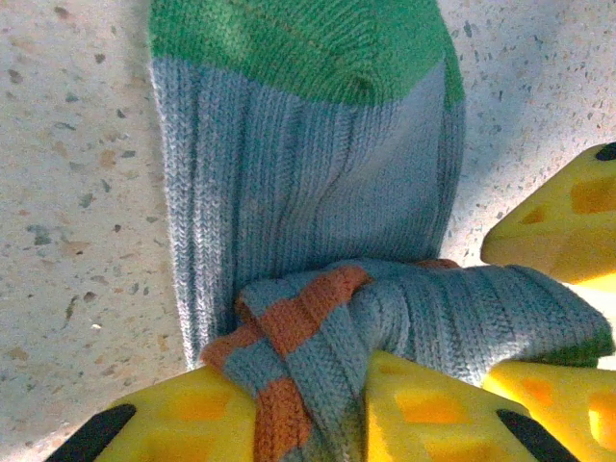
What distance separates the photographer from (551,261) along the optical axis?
10.4 centimetres

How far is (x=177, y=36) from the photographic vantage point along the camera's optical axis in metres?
0.070

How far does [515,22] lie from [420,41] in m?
0.065

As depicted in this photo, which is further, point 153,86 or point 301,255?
point 301,255

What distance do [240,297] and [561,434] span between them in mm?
71

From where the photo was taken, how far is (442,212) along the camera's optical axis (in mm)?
117

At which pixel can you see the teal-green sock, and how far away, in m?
(308, 202), 0.088 m

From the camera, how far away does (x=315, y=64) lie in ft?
0.258

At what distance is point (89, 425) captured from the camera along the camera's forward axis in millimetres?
58

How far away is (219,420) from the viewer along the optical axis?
6.0 cm

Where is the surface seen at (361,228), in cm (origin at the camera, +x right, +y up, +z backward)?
(1.4, 0.1, -10.0)

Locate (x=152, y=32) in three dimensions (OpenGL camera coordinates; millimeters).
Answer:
(-29, 37, -70)

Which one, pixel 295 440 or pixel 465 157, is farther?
pixel 465 157

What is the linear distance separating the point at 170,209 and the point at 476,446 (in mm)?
70

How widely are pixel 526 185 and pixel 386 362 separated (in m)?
0.121

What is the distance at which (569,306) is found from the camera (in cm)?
8.4

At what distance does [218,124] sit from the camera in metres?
0.076

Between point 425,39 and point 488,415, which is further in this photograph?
point 425,39

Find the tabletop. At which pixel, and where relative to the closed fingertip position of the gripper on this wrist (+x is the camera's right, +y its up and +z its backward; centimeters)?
[78, 192], offset (-4.7, 4.2, 1.9)
